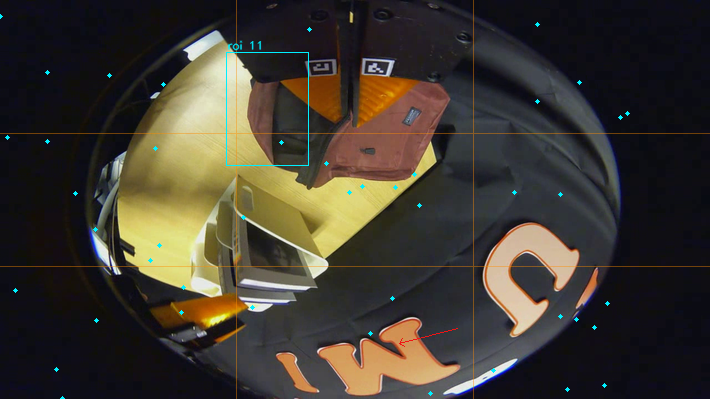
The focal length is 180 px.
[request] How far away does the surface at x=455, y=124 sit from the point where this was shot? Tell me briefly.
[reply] Estimated at 0.484 meters.
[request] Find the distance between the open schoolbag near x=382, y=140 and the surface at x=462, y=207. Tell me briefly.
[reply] roughly 0.339 meters
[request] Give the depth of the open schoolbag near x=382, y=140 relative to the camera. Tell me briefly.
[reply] 0.353 meters.
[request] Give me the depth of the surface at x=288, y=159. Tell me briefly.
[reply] Estimated at 0.294 meters.
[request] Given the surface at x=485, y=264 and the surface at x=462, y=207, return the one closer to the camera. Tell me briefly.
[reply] It looks like the surface at x=485, y=264 is nearer.
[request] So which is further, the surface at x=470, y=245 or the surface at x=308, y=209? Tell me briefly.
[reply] The surface at x=308, y=209 is further away.
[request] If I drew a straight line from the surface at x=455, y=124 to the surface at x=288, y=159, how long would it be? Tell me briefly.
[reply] ~0.527 meters
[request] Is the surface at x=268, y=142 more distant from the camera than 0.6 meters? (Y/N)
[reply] N
